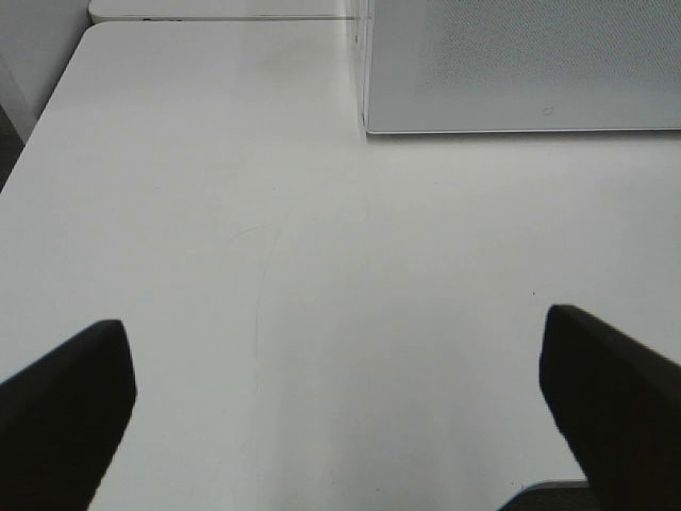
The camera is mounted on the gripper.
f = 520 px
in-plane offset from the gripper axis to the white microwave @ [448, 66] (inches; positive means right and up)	(+4.1, +1.7)
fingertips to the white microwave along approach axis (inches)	15.6
